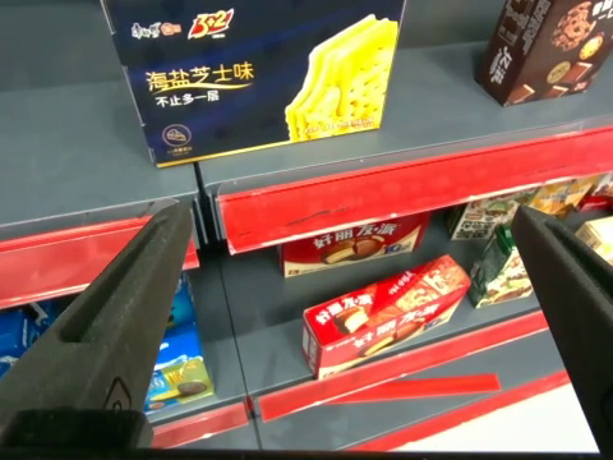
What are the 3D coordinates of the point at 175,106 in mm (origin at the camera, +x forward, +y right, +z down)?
(260, -80, -76)

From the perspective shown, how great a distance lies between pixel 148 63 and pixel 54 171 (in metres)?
0.108

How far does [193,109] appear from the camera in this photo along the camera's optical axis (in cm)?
26.5

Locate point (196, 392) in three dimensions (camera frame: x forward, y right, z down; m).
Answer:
(0.577, -0.149, 0.221)

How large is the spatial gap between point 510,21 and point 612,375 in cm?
31.1

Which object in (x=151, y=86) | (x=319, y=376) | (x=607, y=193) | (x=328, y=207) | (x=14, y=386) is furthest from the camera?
(x=607, y=193)

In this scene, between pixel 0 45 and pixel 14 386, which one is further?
pixel 0 45

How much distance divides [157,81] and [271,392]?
1.591ft

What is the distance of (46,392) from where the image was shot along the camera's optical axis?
0.214ft

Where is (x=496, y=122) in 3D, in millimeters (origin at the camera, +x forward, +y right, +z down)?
(327, 151, -86)

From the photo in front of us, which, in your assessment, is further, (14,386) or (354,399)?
(354,399)

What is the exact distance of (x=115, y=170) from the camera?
28.9 centimetres

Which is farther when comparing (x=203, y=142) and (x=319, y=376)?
(x=319, y=376)

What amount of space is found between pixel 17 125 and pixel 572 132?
1.395ft

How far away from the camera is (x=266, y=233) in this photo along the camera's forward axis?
0.307 m

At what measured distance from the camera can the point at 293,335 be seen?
662 mm

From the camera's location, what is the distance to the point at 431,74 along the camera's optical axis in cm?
36.8

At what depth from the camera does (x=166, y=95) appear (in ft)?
0.828

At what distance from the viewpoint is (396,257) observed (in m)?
0.754

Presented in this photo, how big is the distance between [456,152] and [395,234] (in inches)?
15.84

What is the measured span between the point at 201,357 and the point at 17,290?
0.285 m

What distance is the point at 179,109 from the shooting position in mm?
262

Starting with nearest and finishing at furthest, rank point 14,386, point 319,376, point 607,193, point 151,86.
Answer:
point 14,386
point 151,86
point 319,376
point 607,193
